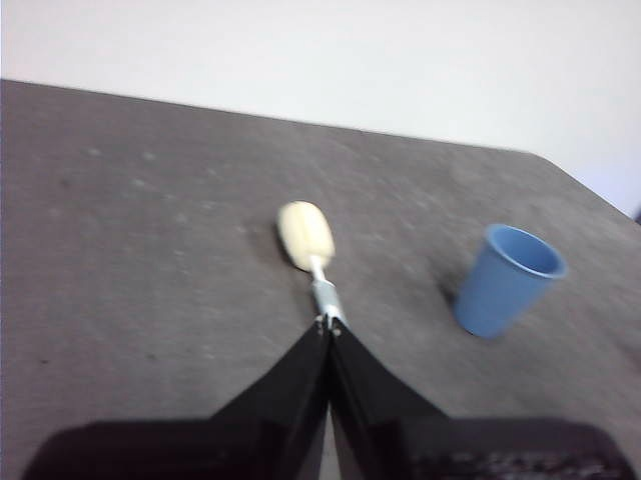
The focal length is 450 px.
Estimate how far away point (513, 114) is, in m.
1.03
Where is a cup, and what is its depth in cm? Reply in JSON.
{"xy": [517, 265], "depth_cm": 43.7}
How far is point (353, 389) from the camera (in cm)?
8.9
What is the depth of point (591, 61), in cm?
100.8
